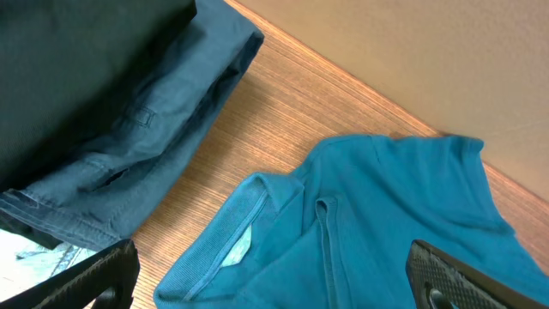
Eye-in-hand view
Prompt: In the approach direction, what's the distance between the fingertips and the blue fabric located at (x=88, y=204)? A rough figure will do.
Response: Around 10 cm

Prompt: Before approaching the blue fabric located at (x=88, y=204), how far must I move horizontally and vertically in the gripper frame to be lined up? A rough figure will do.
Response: Left 14 cm / down 5 cm

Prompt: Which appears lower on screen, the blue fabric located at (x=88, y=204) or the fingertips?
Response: The fingertips

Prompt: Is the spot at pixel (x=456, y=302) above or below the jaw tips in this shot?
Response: Below

